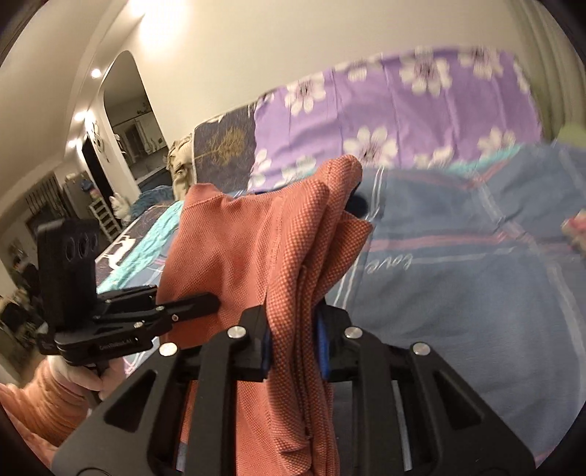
Q1. distance from camera to the spot at (219, 292) in centimeters? Use a full sentence.
A1. The spot at (219, 292) is at a depth of 17.2 cm.

Q2. What's the camera depth reading for the spot at (366, 83) in centimeters? Use a full sentence.
A2. In camera coordinates, the spot at (366, 83) has a depth of 80.2 cm.

Q3. Which is the closer of the two, the spot at (193, 96) or the spot at (219, 303)? Use a full sentence.
A3. Of the spot at (219, 303) and the spot at (193, 96), the one nearer the lens is the spot at (219, 303).

Q4. Let me know the depth of the spot at (376, 134). Report lengths in centimeters. Use a full sentence.
A4. The range from the camera to the spot at (376, 134) is 83.6 cm.

Q5. What is the direct line distance between the spot at (193, 96) and the spot at (219, 303) in centimeters? Use a full sentence.
A5. The straight-line distance between the spot at (193, 96) and the spot at (219, 303) is 168.5 cm.

